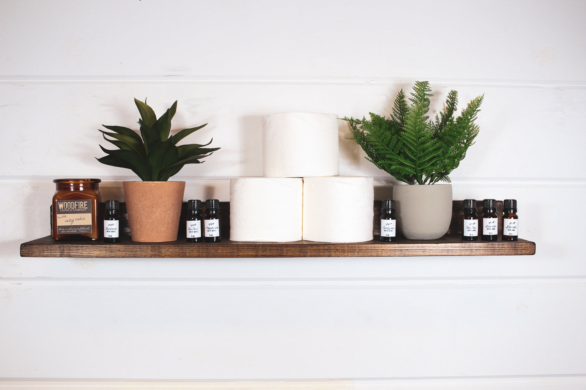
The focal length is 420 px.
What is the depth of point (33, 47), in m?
0.760
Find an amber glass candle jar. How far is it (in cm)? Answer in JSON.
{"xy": [75, 208], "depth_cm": 66.0}
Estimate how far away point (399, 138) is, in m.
0.694
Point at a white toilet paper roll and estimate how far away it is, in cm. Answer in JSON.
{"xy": [300, 144], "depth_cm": 65.1}
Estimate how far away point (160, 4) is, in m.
0.767
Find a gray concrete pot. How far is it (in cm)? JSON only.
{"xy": [423, 210], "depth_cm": 67.6}
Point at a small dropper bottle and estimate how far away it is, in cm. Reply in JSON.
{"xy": [388, 221], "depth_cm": 67.7}
